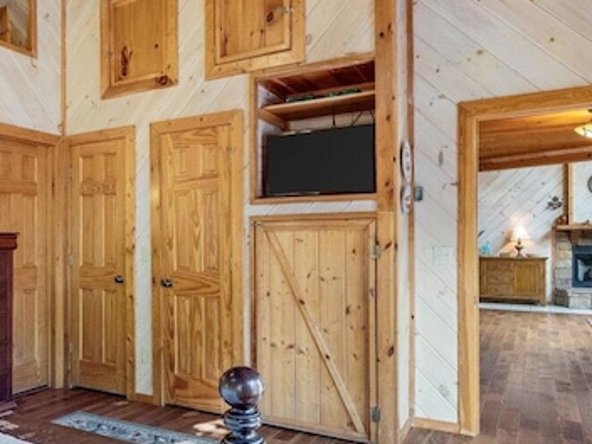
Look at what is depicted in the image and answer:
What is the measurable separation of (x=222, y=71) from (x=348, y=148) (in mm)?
1118

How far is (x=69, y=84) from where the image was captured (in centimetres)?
446

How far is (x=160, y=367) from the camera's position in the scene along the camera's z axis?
3987mm

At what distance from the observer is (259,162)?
3835mm

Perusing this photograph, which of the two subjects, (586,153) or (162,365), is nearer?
(162,365)

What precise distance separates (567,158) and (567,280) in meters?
2.84

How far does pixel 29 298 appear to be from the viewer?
163 inches

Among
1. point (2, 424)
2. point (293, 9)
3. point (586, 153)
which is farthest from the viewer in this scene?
point (586, 153)

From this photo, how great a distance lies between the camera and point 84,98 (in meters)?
4.38

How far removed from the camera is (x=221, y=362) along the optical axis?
382 cm

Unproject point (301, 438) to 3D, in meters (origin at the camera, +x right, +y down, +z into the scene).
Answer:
(0.02, 1.41, 3.45)

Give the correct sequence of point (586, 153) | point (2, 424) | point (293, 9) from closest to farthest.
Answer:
point (2, 424), point (293, 9), point (586, 153)

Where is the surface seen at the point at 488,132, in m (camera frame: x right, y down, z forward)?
(2.25, -1.07, 6.87)

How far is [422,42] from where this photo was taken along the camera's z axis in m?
3.91

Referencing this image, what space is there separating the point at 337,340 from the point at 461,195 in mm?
1289

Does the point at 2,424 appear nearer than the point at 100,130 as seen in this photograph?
Yes

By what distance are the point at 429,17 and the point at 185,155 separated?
1968 millimetres

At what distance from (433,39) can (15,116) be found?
3.21m

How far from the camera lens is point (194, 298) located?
3.92 meters

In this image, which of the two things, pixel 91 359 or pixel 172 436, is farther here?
pixel 91 359

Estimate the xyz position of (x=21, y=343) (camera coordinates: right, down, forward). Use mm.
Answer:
(-2287, 1017, 4056)

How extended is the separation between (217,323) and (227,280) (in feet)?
1.11

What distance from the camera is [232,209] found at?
3.80 metres
